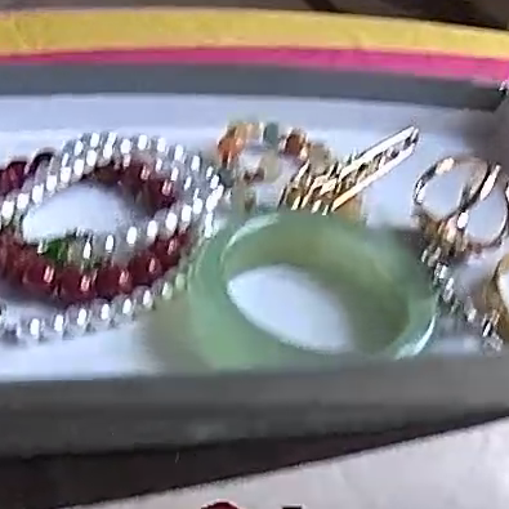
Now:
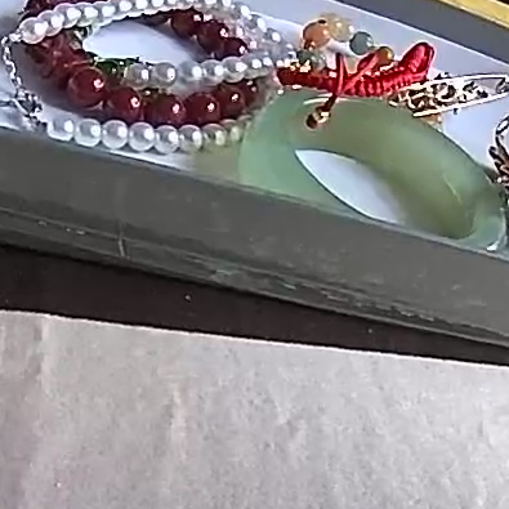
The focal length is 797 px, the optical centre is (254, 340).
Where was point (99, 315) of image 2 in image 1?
[109, 496]
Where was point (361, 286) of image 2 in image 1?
[320, 409]
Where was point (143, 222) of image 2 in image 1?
[123, 415]
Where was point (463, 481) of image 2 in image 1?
out of view
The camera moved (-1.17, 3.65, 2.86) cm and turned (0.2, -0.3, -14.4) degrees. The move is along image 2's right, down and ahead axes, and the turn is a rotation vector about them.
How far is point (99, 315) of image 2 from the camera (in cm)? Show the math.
Same point in image 1: (109, 496)
Lens distortion: small
With the camera's turn undone = (109, 496) rotated by (-0.2, 0.3, 14.4) degrees = (79, 458)
Shift in y = 458 - 315 = 143 px
Pixels from centre = 458 - 340 = 118 px
Depth = (focal length * move down - pixels from centre * move ahead) / shift = (797 * 3.65 - 118 * 2.86) / 143 = (2909.05 - 337.48) / 143 = 2571.57 / 143 = 18.0 cm
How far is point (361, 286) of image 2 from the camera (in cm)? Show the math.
Same point in image 1: (320, 409)
Lens distortion: small
With the camera's turn undone = (320, 409) rotated by (-0.2, 0.3, 14.4) degrees = (305, 427)
Shift in y = 427 - 286 = 141 px
Pixels from centre = 427 - 340 = 87 px
Depth = (focal length * move down - pixels from centre * move ahead) / shift = (797 * 3.65 - 87 * 2.86) / 141 = (2909.05 - 248.82) / 141 = 2660.23 / 141 = 18.9 cm
